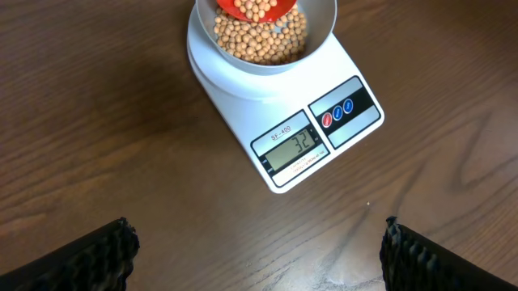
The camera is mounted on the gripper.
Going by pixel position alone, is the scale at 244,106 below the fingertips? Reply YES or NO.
NO

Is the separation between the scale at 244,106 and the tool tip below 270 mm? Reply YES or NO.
YES

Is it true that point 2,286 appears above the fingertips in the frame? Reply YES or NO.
NO

